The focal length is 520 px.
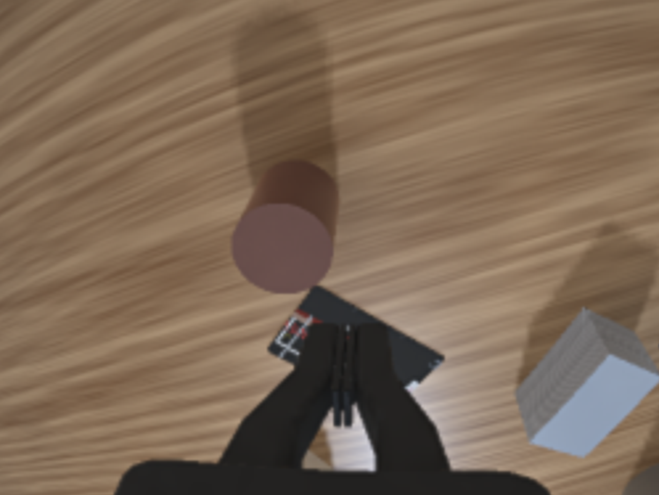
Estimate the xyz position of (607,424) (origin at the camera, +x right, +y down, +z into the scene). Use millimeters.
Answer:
(153, 98, 250)

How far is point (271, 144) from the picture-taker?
231 millimetres

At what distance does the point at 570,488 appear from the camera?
0.34 metres

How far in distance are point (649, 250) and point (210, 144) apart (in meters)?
0.23

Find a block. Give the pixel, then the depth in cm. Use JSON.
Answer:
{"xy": [586, 385], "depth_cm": 23.6}

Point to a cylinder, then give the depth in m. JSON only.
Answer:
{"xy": [287, 228], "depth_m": 0.196}

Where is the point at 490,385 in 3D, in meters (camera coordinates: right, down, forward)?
(0.095, 0.081, 0.292)

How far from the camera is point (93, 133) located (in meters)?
0.23

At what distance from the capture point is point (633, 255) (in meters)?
0.24

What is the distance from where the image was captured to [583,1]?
188 mm

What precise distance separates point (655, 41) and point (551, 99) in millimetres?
58

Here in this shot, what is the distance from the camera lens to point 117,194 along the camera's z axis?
0.25 meters

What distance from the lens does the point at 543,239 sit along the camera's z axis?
24.4 centimetres

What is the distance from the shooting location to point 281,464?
102mm
